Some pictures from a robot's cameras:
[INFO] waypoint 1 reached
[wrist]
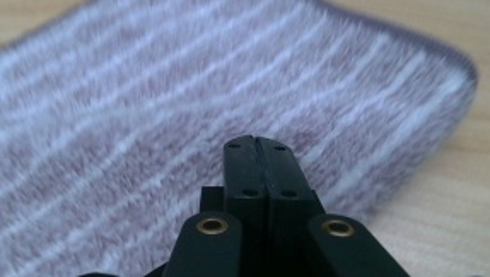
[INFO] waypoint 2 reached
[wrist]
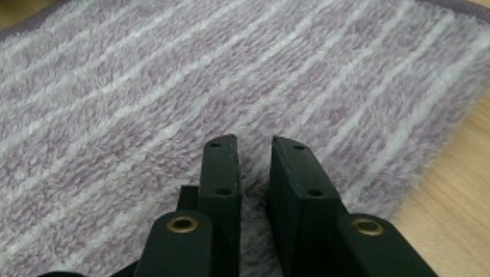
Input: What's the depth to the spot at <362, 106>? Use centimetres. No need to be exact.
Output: 12
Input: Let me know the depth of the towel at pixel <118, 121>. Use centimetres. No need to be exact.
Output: 11
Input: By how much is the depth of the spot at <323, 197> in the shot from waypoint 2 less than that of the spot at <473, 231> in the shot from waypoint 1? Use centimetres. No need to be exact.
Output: 5
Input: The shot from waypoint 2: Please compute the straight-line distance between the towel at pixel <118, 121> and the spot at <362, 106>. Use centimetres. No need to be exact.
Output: 7
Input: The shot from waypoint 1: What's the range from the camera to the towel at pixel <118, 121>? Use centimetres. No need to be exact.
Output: 13
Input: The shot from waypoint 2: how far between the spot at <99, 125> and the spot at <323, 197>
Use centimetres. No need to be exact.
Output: 7
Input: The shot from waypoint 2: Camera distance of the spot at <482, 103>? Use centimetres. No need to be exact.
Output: 14
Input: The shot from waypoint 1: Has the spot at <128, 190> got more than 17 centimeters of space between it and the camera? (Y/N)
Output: N.
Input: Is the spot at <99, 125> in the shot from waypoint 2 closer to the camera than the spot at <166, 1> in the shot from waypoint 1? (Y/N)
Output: Y.
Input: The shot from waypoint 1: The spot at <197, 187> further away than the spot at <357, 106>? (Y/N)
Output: N.
